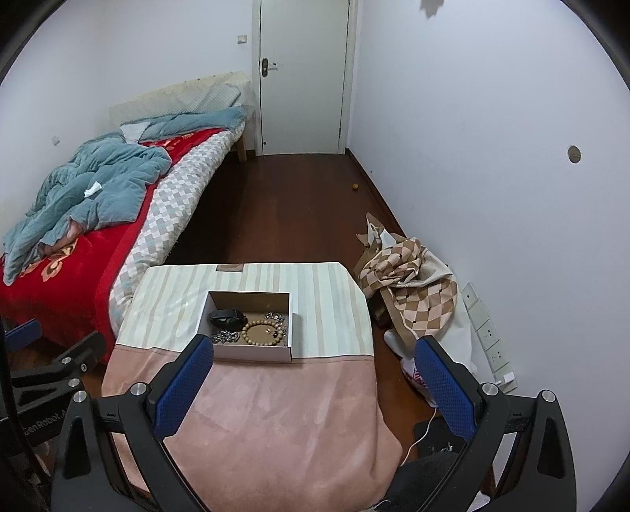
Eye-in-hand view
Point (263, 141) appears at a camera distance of 216 cm.
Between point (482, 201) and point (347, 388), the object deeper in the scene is point (482, 201).
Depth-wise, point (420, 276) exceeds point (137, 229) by 27 cm.
